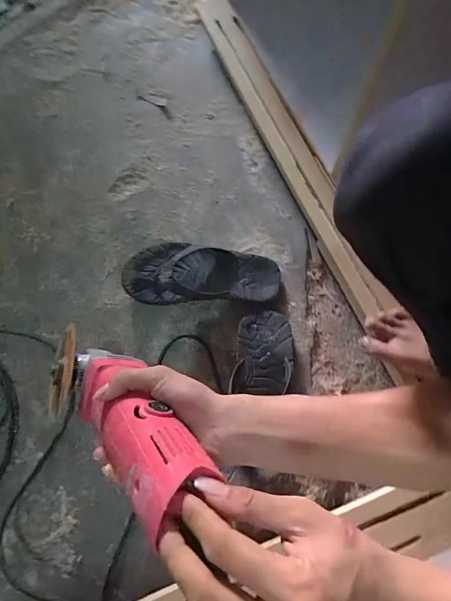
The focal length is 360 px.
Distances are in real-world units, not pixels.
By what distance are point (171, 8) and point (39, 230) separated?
605 mm

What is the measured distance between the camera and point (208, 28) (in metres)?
0.784

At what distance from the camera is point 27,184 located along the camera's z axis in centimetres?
69.9

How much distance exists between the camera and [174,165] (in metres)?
0.705

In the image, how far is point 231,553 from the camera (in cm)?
17.9

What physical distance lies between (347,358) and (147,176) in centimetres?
50.0

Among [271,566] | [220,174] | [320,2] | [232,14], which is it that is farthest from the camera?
[320,2]

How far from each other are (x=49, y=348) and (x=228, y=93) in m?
0.606

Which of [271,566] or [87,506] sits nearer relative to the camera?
[271,566]

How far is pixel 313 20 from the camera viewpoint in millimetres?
928

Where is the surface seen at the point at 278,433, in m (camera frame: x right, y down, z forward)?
(0.041, 0.104, 0.280)

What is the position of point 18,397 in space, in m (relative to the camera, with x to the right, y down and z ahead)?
(-0.339, 0.160, 0.589)

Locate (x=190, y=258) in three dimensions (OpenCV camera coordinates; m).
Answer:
(-0.060, -0.071, 0.611)

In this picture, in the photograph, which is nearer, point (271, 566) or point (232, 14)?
point (271, 566)

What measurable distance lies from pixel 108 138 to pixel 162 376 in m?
0.604

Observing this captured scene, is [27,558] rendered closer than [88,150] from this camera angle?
Yes

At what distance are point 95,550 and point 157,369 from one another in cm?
39.8

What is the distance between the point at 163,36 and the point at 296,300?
0.684m

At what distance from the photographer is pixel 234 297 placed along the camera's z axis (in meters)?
0.601

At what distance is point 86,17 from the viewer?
84.2 cm

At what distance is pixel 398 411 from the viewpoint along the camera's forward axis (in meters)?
0.287

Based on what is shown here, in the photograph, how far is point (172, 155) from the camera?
0.710 m

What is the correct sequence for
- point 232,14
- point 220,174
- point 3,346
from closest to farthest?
point 3,346 < point 220,174 < point 232,14
